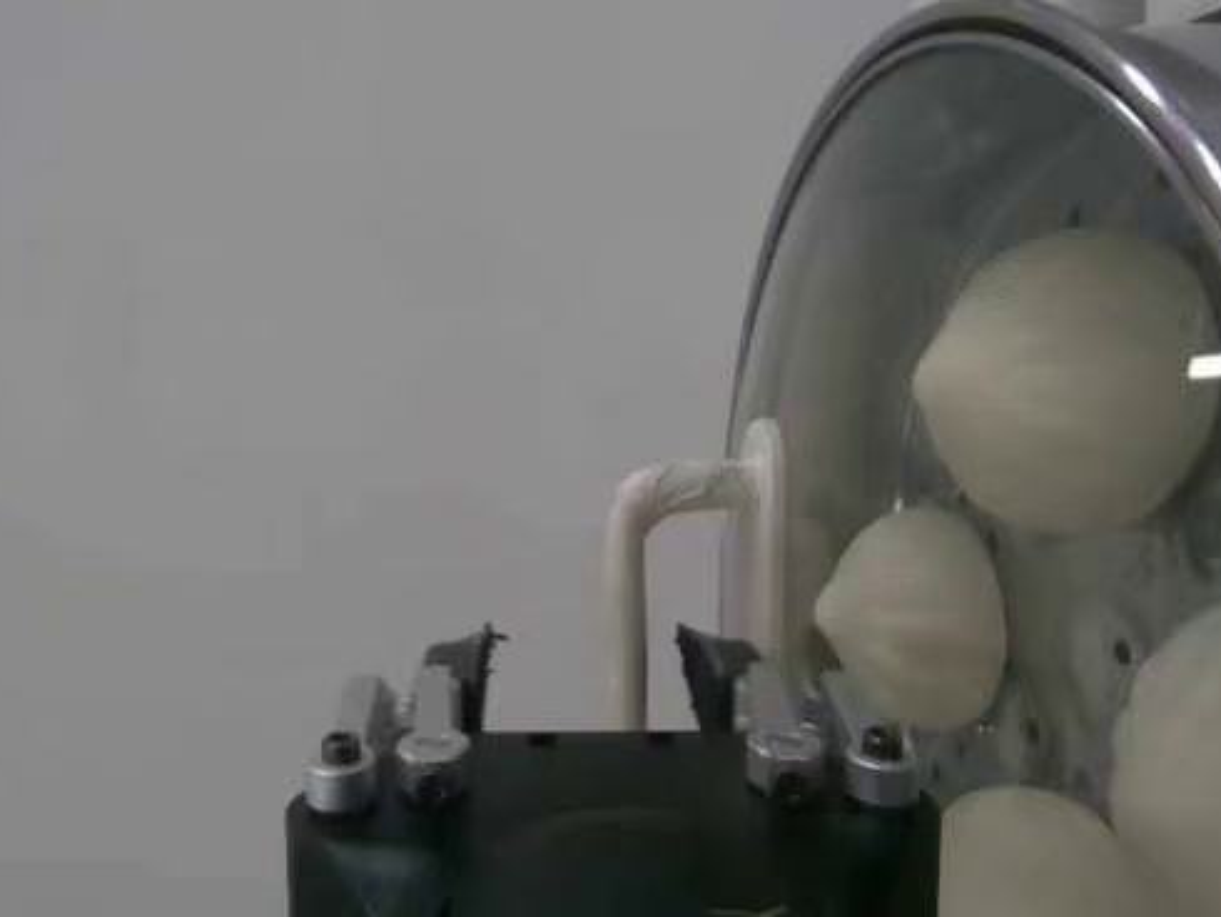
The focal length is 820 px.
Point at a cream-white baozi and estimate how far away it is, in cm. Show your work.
Location: (908, 599)
Endpoints: (867, 526), (975, 717)
Size in pixels = sqrt((975 - 867)^2 + (717 - 526)^2) = 219 px
Physical size ≈ 6.8 cm
Distance from the camera = focal length * physical size / size in pixels = 820 * 6.8 / 219 = 25.5 cm
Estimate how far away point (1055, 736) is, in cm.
23.8
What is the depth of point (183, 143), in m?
0.513
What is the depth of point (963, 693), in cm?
25.5
